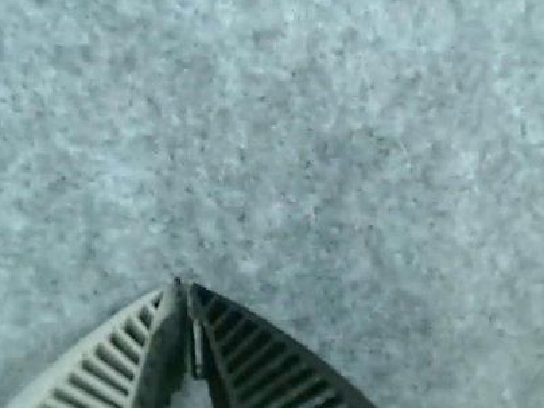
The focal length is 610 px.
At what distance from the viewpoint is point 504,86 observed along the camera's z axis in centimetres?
14.0

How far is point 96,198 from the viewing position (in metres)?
0.14

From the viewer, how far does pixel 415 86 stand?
133mm

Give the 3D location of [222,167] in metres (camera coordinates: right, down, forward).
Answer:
(-0.010, -0.007, 0.123)

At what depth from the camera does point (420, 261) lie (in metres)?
0.17

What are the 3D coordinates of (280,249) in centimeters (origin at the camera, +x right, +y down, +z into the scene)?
(0.2, 1.0, 13.0)

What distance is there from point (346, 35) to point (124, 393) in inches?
3.32

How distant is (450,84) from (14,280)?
106mm

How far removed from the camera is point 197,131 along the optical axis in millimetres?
121

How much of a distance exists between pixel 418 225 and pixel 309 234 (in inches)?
1.63

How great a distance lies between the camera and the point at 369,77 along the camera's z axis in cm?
13.0

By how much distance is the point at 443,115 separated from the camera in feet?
0.45

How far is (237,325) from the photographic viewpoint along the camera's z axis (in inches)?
5.27

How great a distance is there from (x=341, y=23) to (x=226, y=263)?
0.06 m

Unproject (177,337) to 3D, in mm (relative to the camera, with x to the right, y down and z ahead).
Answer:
(-22, 31, 139)

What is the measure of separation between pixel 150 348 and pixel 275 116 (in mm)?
55

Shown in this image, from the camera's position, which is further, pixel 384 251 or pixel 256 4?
pixel 384 251

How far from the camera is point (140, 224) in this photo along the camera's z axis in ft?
0.47

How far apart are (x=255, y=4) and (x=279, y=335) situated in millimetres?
67
